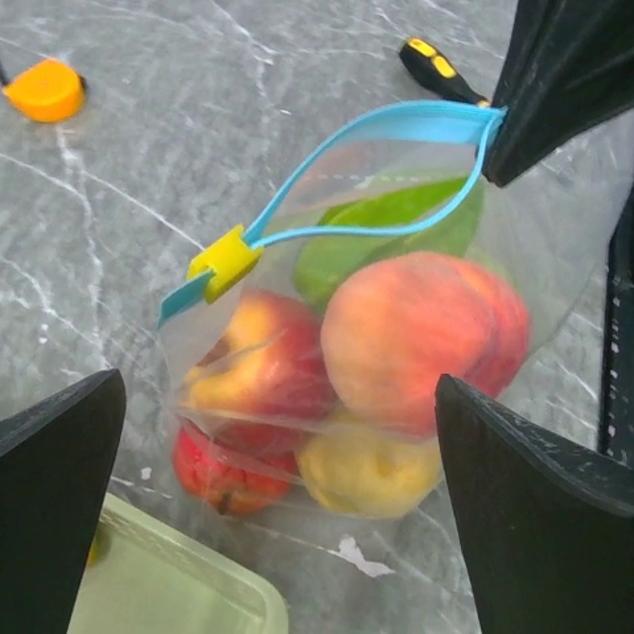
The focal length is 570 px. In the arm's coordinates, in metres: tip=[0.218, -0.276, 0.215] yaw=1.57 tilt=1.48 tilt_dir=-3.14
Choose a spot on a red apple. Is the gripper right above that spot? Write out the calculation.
Red apple: pixel (239, 489)
Where the gripper would land: (297, 552)
Error right in the image ≈ -0.028 m
Error up in the image ≈ 0.021 m
Image right, in the arm's axes = (cos(yaw), sin(yaw)) = (cos(1.57), sin(1.57)) = (0.001, 1.000)
Image up, in the arm's axes = (-sin(yaw), cos(yaw)) = (-1.000, 0.001)
Move = error right × image right + error up × image up = -0.028 × (0.001, 1.000) + 0.021 × (-1.000, 0.001) = (-0.021, -0.028) m
Goal = tip + move = (0.218, -0.276) + (-0.021, -0.028) = (0.197, -0.304) m
Length of the move = √((-0.021)² + (-0.028)²) = 0.035 m
Lined up (within 0.02 m)? 0.035 ≥ 0.02, so no
